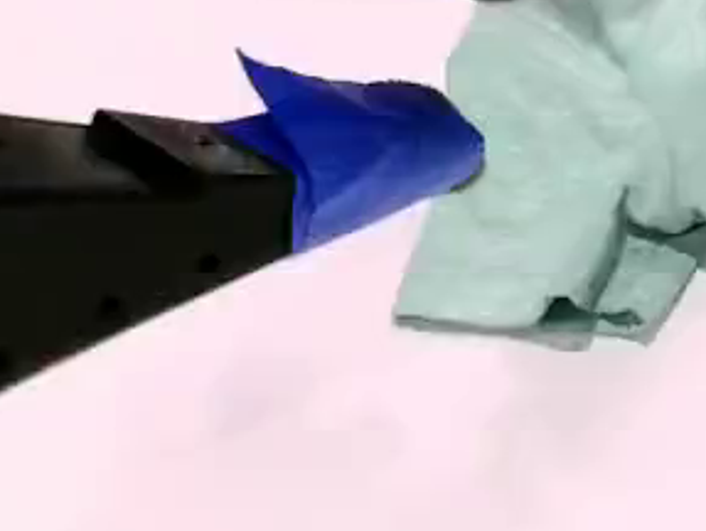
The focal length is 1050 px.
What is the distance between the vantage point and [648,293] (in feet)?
0.62

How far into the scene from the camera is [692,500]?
0.561ft

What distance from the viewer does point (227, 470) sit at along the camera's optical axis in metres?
0.24

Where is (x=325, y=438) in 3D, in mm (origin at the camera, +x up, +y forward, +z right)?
(-38, 224, -4)

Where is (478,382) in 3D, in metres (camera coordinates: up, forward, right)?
(-0.025, 0.208, 0.024)

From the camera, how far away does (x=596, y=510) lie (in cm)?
18.1

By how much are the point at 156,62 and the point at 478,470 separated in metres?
0.19

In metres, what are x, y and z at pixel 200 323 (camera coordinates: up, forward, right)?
(-0.014, 0.265, -0.034)

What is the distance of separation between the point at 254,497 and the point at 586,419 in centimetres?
7.4

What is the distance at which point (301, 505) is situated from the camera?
0.720 feet

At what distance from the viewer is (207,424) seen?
0.25m

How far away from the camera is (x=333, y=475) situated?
21.8 centimetres

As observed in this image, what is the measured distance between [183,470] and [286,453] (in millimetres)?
27

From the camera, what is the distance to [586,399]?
192 mm

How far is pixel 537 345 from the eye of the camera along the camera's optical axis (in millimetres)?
203
